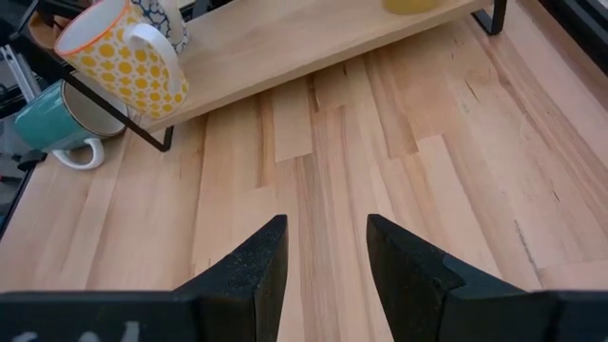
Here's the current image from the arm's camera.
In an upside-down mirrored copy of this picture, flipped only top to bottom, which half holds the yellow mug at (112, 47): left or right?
left
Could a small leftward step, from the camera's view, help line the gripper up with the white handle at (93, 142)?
yes
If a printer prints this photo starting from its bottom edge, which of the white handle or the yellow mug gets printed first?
the white handle
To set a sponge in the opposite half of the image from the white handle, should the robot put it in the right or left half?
right
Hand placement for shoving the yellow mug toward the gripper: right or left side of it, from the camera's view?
left
